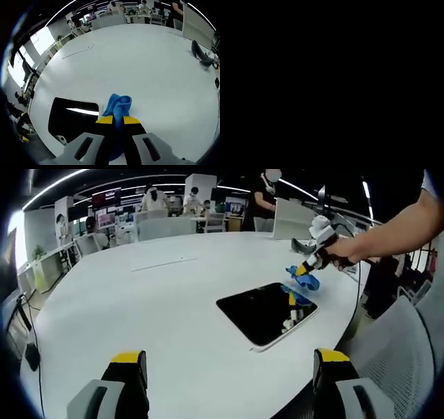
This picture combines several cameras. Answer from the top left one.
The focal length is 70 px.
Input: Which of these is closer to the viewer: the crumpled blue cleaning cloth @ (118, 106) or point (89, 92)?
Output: the crumpled blue cleaning cloth @ (118, 106)
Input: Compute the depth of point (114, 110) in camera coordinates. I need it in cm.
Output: 10.3cm
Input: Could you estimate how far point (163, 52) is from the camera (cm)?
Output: 23.8cm
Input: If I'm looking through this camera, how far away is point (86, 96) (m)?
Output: 0.200m
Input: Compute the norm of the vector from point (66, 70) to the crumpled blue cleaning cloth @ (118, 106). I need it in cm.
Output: 35.0cm
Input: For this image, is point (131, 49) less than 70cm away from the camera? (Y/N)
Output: Y
